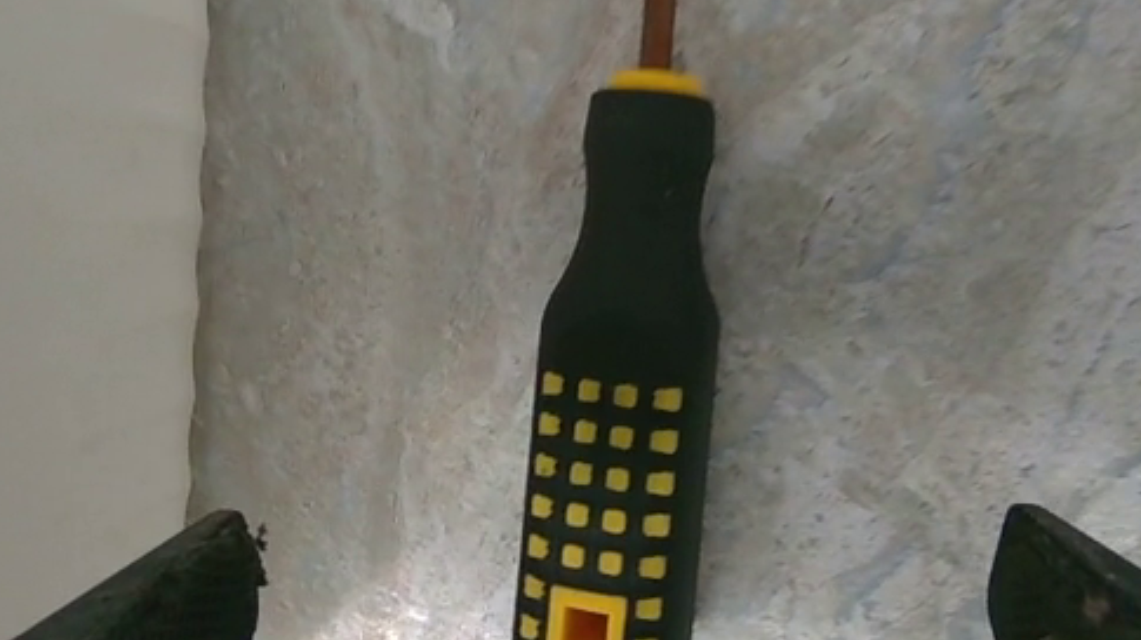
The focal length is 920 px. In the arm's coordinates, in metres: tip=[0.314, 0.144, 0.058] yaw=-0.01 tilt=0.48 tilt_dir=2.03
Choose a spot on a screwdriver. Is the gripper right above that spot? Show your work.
Screwdriver: at (617, 410)
Going straight down, the gripper lands at: (672, 480)
Gap right in the picture ≈ -0.007 m
Gap up in the picture ≈ 0.009 m
Picture right, in the arm's axes = (cos(yaw), sin(yaw)) = (cos(-0.01), sin(-0.01)) = (1.000, -0.010)
Picture up, in the arm's axes = (-sin(yaw), cos(yaw)) = (0.010, 1.000)
Move = gap right · picture right + gap up · picture up = -0.007 · (1.000, -0.010) + 0.009 · (0.010, 1.000) = (-0.007, 0.009) m
New position = tip + move = (0.314, 0.144) + (-0.007, 0.009) = (0.307, 0.153) m
Distance to move = √((-0.007)² + 0.009²) = 0.011 m
Lined up (within 0.02 m)? 0.011 < 0.02, so yes
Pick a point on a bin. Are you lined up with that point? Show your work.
Bin: at (57, 128)
Going straight down, the gripper lands at: (672, 480)
Gap right in the picture ≈ -0.075 m
Gap up in the picture ≈ 0.046 m
Picture right, in the arm's axes = (cos(yaw), sin(yaw)) = (cos(-0.01), sin(-0.01)) = (1.000, -0.010)
Picture up, in the arm's axes = (-sin(yaw), cos(yaw)) = (0.010, 1.000)
Move = gap right · picture right + gap up · picture up = -0.075 · (1.000, -0.010) + 0.046 · (0.010, 1.000) = (-0.075, 0.047) m
New position = tip + move = (0.314, 0.144) + (-0.075, 0.047) = (0.239, 0.191) m
Distance to move = √((-0.075)² + 0.047²) = 0.089 m
Lined up (within 0.02 m)? 0.089 ≥ 0.02, so no
